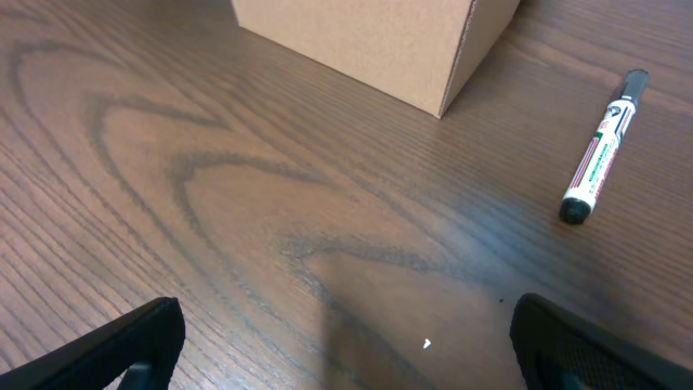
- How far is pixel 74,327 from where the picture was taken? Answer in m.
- 0.182 m
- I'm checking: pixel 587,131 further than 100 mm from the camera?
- Yep
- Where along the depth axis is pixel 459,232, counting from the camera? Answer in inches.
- 7.9 in
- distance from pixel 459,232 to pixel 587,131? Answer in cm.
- 12.1 cm
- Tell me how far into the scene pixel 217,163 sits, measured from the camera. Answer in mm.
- 230 mm
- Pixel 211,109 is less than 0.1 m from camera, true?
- Nope
